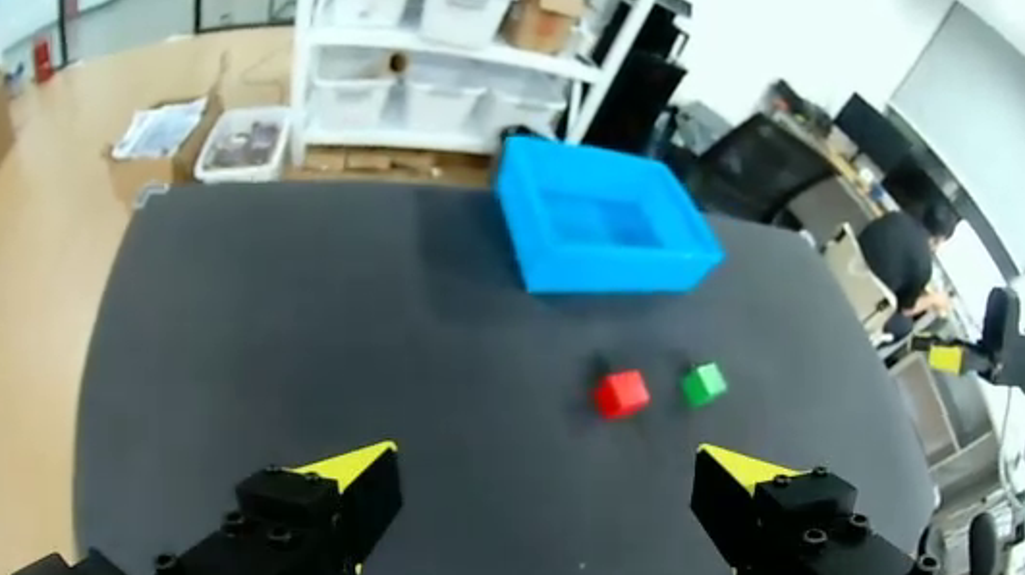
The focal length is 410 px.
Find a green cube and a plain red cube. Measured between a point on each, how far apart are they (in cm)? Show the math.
Green cube: pixel (703, 383), depth ≈ 36.7 cm
Plain red cube: pixel (620, 396), depth ≈ 32.2 cm
Gap across the image ≈ 9.1 cm
Depth gap = 36.7 - 32.2 = 4.5 cm
Straight-line distance = sqrt(gap across the image^2 + depth gap^2) = sqrt(9.1^2 + 4.5^2) = 10.2 cm
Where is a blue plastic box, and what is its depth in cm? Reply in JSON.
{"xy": [599, 219], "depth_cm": 49.8}
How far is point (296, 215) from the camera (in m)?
0.330
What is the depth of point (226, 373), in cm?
22.5
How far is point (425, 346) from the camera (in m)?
0.313
